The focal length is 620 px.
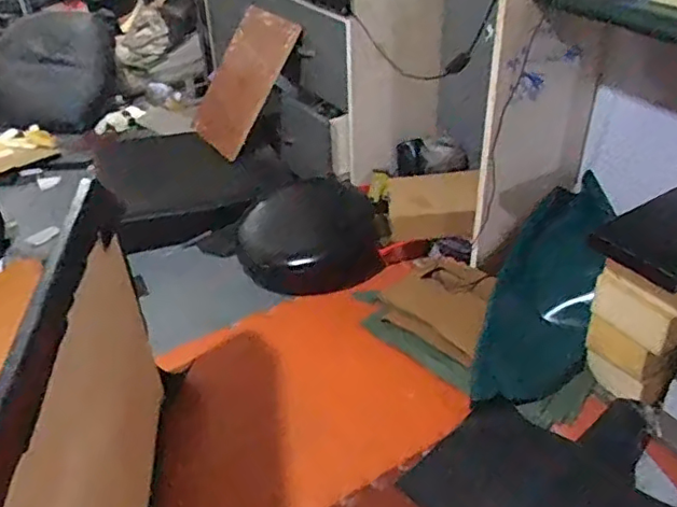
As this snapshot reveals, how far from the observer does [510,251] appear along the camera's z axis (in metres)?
1.277

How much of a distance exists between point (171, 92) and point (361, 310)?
129.6 centimetres

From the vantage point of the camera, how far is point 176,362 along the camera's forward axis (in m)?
1.209

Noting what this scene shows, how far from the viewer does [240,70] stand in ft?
5.564

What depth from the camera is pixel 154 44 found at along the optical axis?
212.4 cm

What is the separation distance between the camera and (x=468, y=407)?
3.644ft

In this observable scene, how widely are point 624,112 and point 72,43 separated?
1.592m

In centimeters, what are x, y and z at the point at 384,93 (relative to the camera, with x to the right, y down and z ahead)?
(11.4, -39.6, 152.2)

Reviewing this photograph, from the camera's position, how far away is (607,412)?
1068 millimetres

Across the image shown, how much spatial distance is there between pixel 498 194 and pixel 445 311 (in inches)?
10.29

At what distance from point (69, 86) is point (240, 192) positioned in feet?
2.534

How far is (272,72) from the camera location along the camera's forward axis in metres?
1.637

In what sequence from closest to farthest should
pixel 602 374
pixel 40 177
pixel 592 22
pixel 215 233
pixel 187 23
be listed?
pixel 592 22 < pixel 602 374 < pixel 215 233 < pixel 40 177 < pixel 187 23

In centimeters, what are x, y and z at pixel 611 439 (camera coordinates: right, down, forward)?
(47.6, 32.5, 104.6)

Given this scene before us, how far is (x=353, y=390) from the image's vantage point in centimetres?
116.6

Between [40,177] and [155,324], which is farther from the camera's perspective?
[40,177]

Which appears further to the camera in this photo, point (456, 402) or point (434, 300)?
point (434, 300)

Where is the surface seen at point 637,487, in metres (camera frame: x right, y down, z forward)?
(0.486, 0.380, 0.972)

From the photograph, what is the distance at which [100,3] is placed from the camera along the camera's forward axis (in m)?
2.177

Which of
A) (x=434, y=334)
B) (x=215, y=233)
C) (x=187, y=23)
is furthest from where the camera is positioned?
(x=187, y=23)

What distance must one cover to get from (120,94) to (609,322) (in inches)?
67.25

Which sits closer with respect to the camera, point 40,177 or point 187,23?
point 40,177

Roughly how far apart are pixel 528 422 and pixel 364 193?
0.715 metres
